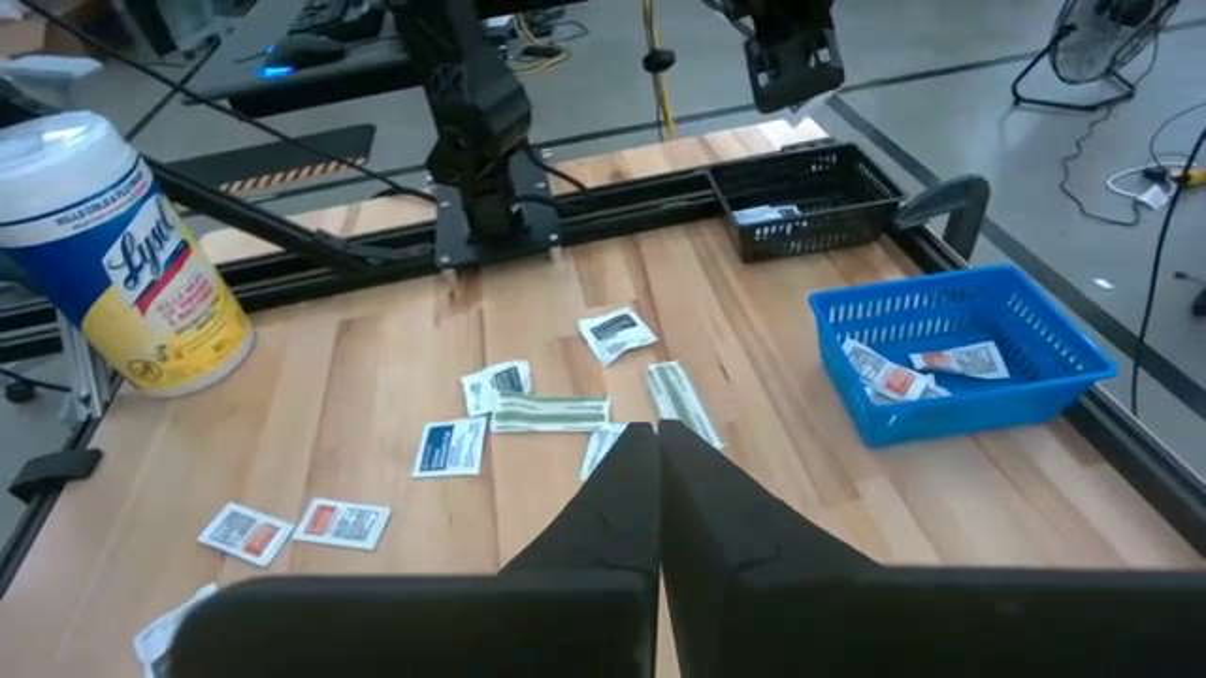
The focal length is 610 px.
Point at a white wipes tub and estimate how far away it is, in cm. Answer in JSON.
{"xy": [115, 255], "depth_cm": 43.6}
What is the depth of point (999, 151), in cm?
221.6
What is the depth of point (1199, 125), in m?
2.168
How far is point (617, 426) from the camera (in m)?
0.445
